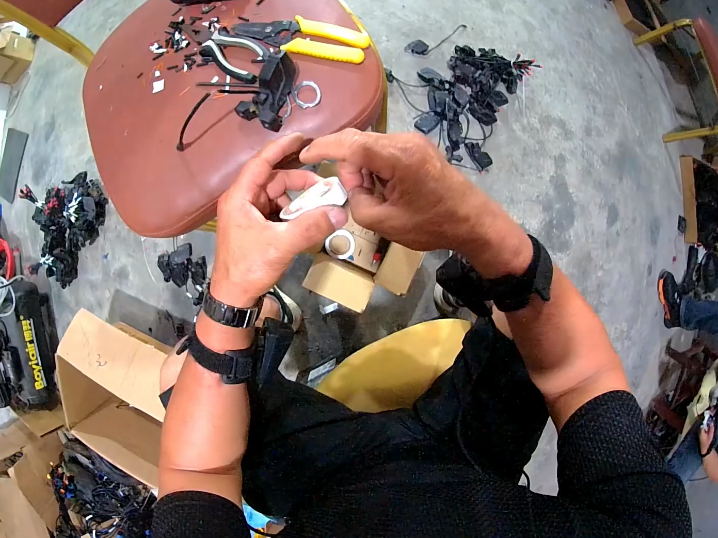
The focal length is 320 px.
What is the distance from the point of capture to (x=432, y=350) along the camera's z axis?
0.528 metres

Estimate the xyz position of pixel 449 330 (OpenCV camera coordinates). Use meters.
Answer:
(0.166, 0.109, 0.551)

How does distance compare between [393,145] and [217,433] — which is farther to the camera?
[217,433]

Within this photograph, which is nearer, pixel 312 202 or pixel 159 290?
pixel 312 202

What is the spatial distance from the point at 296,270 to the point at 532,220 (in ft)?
2.126

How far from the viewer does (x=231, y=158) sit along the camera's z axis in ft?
0.995

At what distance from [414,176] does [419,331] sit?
0.407m

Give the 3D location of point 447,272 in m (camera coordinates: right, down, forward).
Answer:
(0.084, 0.004, 0.295)

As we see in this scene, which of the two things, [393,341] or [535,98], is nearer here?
[393,341]

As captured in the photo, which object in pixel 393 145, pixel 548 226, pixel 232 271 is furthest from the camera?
pixel 548 226

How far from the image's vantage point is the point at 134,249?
777mm

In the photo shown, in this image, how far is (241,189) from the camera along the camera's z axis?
23.2cm

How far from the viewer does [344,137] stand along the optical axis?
206 millimetres

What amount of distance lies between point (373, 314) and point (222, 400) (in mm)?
565

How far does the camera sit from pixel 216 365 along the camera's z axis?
9.96 inches

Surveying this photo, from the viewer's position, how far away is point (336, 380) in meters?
0.552

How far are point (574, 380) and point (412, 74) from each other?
0.764 metres

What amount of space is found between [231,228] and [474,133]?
0.709 m

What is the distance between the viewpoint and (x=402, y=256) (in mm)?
663

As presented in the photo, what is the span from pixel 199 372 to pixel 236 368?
3.6 cm

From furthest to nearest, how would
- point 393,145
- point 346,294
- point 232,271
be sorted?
point 346,294 → point 232,271 → point 393,145

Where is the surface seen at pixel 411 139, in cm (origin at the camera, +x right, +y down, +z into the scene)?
(3.9, -9.2, 21.2)

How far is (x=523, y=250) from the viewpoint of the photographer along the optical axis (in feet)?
0.759
